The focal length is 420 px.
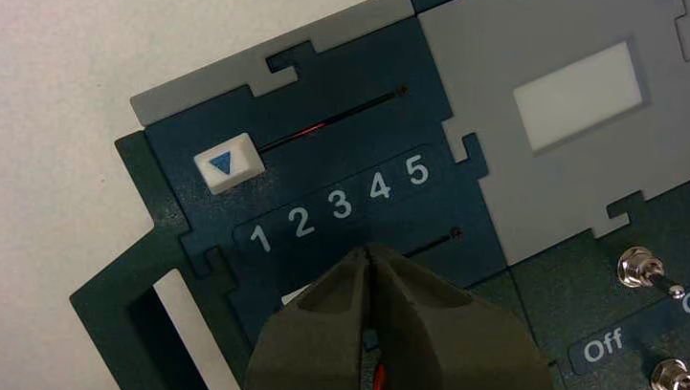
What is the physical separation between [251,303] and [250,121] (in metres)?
0.063

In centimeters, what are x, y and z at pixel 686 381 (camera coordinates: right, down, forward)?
(13.9, 7.6, 17.0)

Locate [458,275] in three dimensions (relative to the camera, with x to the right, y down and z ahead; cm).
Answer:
(4.2, 3.0, 15.5)

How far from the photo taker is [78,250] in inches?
8.50

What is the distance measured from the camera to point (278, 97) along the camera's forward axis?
136 millimetres

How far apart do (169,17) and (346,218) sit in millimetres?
146

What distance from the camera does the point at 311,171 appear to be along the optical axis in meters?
0.141

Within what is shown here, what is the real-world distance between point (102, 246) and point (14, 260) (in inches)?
1.76

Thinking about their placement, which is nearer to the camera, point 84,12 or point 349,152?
point 349,152

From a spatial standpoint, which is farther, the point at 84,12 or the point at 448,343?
the point at 84,12

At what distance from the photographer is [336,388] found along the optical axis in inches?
2.71

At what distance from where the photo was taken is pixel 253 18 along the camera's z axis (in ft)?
0.696

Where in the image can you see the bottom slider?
(292, 296)

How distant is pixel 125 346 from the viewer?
141mm

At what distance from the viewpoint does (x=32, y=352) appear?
0.220 m

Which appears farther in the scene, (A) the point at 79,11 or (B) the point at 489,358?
(A) the point at 79,11

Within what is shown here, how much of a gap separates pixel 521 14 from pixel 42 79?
0.723 feet

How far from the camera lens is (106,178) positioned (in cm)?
21.3
